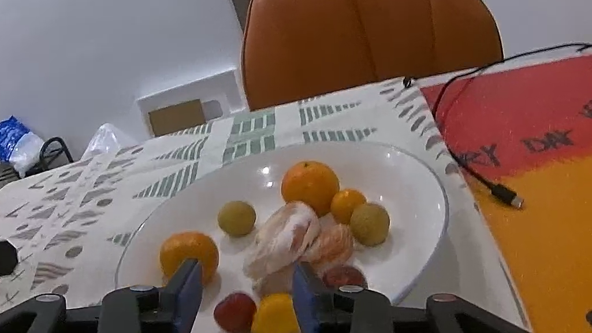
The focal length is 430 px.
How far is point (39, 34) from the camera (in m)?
1.783
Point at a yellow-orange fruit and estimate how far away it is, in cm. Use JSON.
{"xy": [272, 317], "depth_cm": 21.2}
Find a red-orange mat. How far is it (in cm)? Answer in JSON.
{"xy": [568, 201], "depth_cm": 23.4}
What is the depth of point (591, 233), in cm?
20.2
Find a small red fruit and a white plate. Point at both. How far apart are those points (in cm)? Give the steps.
Small red fruit: at (234, 312), depth ≈ 22.3 cm
White plate: at (418, 172), depth ≈ 25.9 cm
Gap in the image plane ≈ 13.8 cm
Depth gap = 25.9 − 22.3 = 3.6 cm
Straight-line distance = √(gap in the image plane² + depth gap²) = √(13.8² + 3.6²) = 14.3 cm
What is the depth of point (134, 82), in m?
1.842
